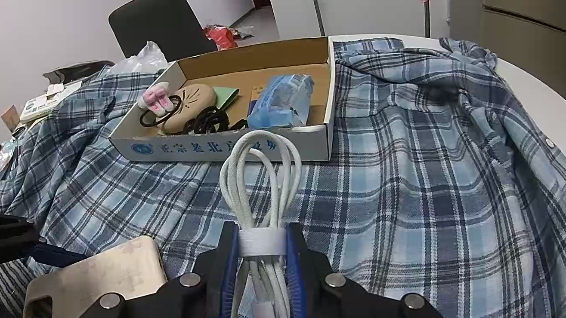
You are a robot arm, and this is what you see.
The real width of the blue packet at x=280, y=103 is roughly 49 mm.
